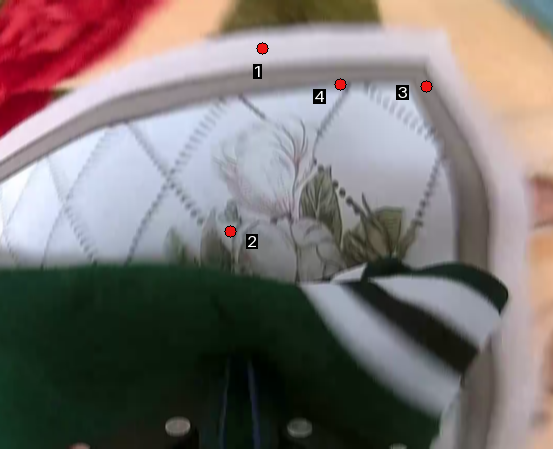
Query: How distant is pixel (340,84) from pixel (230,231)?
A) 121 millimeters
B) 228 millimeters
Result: A
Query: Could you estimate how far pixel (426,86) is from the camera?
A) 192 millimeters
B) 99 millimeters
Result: A
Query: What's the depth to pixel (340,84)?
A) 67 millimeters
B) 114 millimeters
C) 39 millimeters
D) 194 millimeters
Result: D
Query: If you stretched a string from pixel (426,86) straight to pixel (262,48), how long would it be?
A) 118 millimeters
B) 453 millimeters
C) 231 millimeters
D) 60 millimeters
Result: A
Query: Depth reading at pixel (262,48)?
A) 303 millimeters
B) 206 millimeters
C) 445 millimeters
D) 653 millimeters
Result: B
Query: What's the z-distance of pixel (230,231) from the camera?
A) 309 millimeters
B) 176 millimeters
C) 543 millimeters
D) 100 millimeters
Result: B
